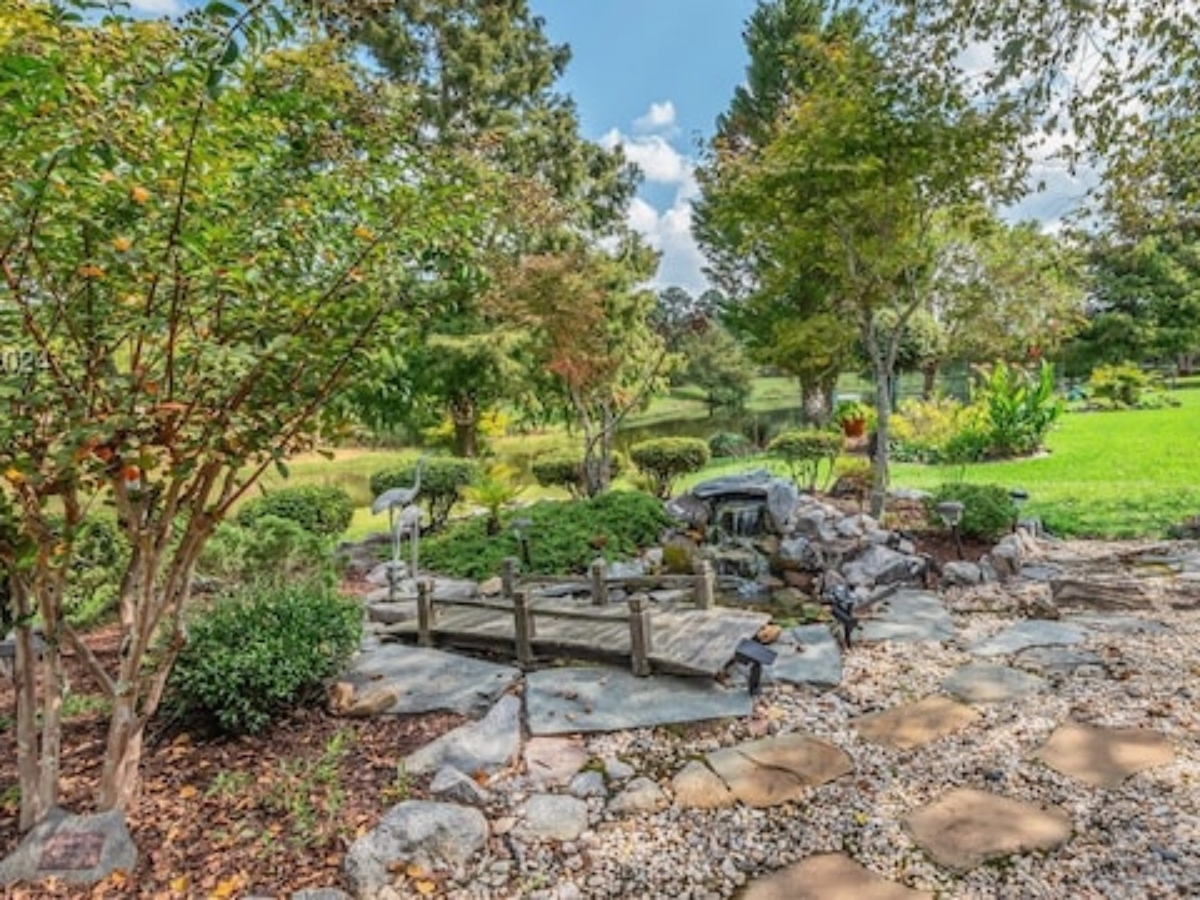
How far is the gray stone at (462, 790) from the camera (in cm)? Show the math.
Edge pixels: (428, 785), (489, 798)
Actual size ~ 24.7 cm
Size in pixels = sqrt((489 - 428)**2 + (798 - 785)**2) = 62 px
Focal length ~ 680 px
Depth = focal length * actual size / size in pixels = 680 * 24.7 / 62 = 270.9 cm
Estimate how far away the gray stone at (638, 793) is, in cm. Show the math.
Edge pixels: (608, 802), (668, 800)
Actual size ~ 23.9 cm
Size in pixels = sqrt((668 - 608)**2 + (802 - 800)**2) = 60 px
Depth = focal length * actual size / size in pixels = 680 * 23.9 / 60 = 270.9 cm
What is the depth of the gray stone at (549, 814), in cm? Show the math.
Edge pixels: (520, 817), (588, 817)
Actual size ~ 26.5 cm
Size in pixels = 588 - 520 = 68 px
Depth = focal length * actual size / size in pixels = 680 * 26.5 / 68 = 265.0 cm
